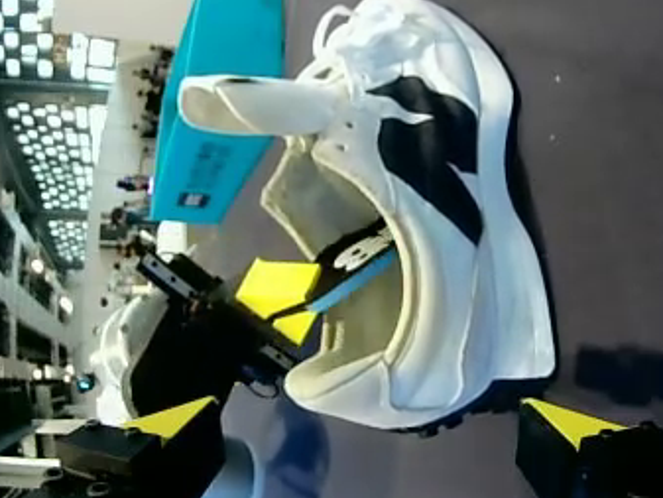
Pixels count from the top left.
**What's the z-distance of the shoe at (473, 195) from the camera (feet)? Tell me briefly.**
It's about 0.6 ft away.

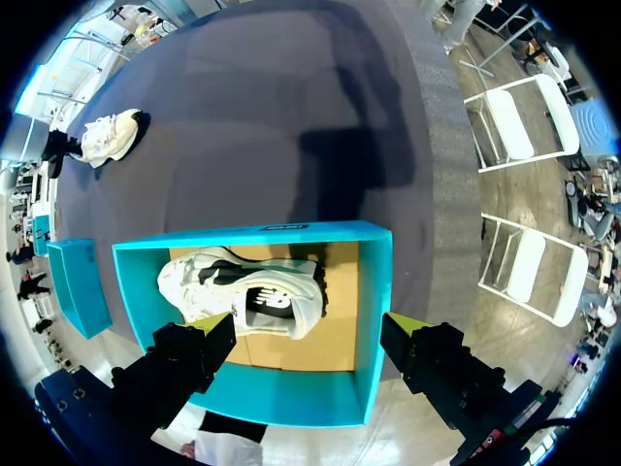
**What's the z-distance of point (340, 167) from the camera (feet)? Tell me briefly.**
It's about 1.0 ft away.

